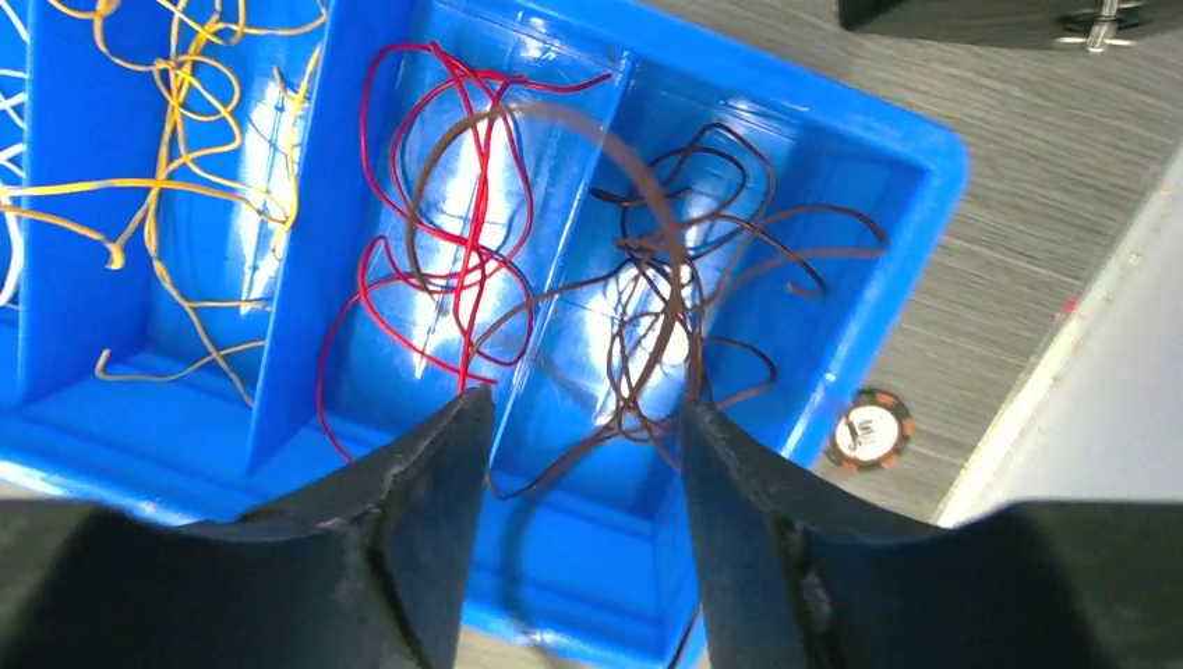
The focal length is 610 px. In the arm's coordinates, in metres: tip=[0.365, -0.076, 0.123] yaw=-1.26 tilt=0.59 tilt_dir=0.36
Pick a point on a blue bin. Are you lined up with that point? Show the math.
Blue bin: at (162, 449)
Going straight down, the gripper lands at: (596, 301)
Gap right in the picture ≈ -0.158 m
Gap up in the picture ≈ -0.045 m
Picture right, in the arm's axes = (cos(yaw), sin(yaw)) = (cos(-1.26), sin(-1.26)) = (0.306, -0.952)
Picture up, in the arm's axes = (-sin(yaw), cos(yaw)) = (0.952, 0.306)
Move = gap right × picture right + gap up × picture up = -0.158 × (0.306, -0.952) + (-0.045) × (0.952, 0.306) = (-0.091, 0.137) m
Goal = tip + move = (0.365, -0.076) + (-0.091, 0.137) = (0.274, 0.061) m
Distance to move = √((-0.091)² + 0.137²) = 0.164 m
Lined up (within 0.02 m)? 0.164 ≥ 0.02, so no
